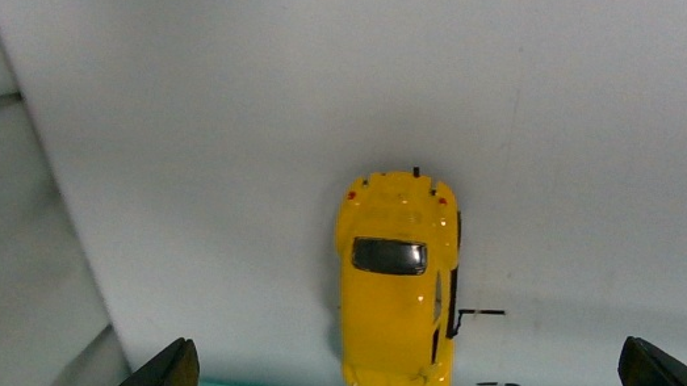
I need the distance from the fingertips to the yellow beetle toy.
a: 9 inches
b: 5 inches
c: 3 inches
c
